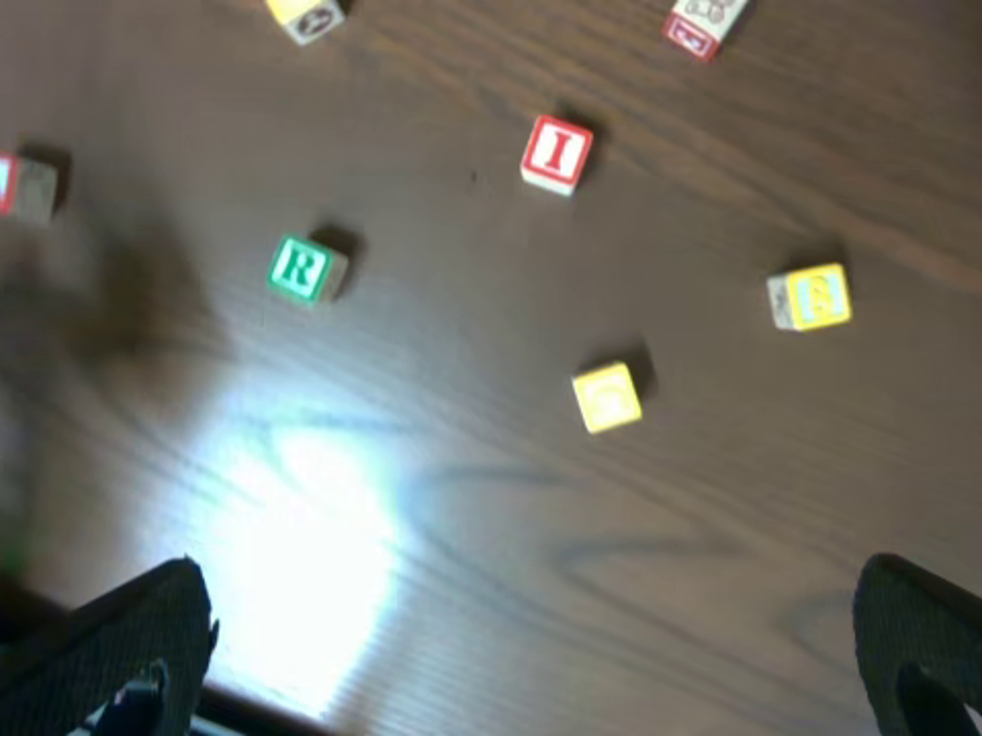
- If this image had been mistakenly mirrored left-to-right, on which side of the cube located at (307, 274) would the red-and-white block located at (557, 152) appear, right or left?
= left
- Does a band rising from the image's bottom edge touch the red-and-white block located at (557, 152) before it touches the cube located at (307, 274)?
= no
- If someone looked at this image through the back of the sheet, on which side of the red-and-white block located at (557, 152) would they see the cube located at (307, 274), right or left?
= right
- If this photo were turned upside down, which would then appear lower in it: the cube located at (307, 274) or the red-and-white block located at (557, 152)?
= the red-and-white block
